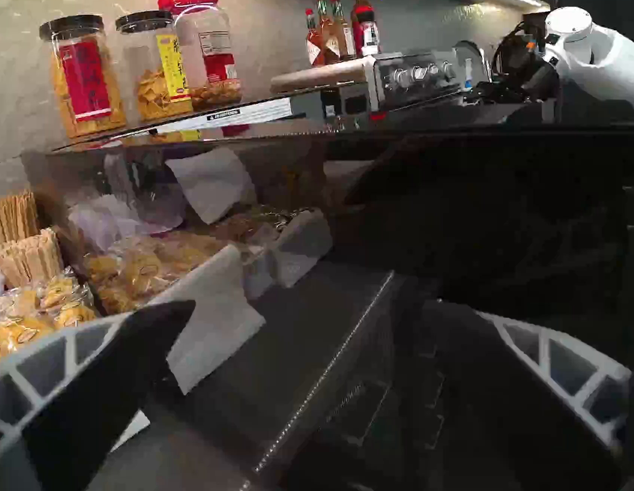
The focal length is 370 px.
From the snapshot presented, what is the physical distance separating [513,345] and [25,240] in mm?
664

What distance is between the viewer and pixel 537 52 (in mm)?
492

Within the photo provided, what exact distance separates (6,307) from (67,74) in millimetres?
329

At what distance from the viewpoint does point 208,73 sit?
26.15 inches

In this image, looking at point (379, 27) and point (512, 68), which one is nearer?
point (512, 68)

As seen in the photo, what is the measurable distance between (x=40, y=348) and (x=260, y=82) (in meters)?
0.971

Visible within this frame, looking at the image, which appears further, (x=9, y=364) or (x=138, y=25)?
(x=138, y=25)

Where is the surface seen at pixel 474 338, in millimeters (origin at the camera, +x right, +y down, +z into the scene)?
(39, 23, 89)

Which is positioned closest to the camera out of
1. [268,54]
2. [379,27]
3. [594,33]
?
[594,33]

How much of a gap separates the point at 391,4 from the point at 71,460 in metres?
1.600

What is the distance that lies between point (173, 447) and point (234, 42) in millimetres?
860

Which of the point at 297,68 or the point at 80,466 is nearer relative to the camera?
the point at 80,466

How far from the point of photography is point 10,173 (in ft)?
1.857

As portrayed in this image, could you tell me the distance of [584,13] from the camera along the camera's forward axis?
0.482m

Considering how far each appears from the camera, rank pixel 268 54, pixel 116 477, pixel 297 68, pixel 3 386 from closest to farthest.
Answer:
pixel 3 386, pixel 116 477, pixel 268 54, pixel 297 68

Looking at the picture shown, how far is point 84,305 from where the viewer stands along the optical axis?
0.431 meters

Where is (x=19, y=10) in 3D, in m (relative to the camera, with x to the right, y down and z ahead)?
(-0.533, -0.410, 0.506)

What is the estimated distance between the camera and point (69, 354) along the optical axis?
0.231ft

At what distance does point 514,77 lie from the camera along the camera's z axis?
20.06 inches

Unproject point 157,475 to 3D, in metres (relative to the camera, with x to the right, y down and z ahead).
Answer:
(-0.153, 0.226, 0.333)

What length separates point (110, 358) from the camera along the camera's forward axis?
77mm

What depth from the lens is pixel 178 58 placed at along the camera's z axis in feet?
1.848

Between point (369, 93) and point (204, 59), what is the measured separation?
326 mm
